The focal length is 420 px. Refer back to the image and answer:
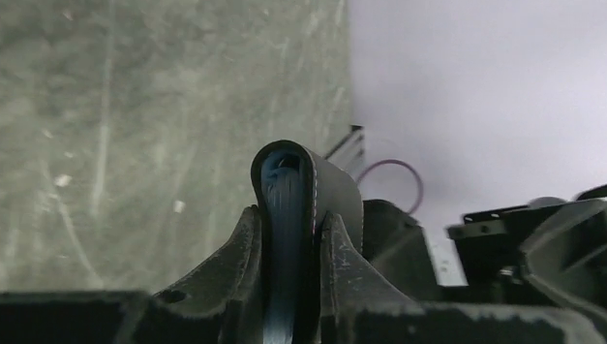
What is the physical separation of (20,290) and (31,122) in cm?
9.3

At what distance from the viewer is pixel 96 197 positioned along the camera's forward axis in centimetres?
27.2

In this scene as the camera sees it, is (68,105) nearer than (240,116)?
Yes

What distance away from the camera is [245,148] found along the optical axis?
42.4 cm

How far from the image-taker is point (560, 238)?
0.21m

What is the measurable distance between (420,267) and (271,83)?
26.1cm

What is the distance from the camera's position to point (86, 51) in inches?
9.92

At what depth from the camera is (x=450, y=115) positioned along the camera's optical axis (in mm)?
694

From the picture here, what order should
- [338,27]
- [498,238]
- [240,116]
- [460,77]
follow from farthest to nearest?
[460,77], [338,27], [240,116], [498,238]

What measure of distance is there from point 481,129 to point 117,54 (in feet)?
1.91

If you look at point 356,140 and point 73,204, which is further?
point 356,140

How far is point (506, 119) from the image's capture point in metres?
0.66

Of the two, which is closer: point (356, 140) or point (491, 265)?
point (491, 265)

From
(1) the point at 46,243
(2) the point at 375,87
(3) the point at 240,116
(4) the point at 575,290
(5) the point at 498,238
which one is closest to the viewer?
(4) the point at 575,290

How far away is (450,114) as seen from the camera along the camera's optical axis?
0.69 metres

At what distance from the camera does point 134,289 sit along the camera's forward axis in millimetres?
310

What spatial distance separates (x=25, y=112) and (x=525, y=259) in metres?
0.26

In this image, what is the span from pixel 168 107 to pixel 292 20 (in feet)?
0.74

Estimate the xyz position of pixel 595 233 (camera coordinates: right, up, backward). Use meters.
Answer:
(0.165, -0.034, -0.228)

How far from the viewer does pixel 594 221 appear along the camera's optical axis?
0.23 metres

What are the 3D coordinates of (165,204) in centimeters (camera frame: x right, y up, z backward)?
(-10.8, -2.6, -33.0)

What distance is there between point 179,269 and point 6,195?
15.9 cm

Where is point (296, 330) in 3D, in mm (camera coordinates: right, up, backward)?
(-2, -45, -119)
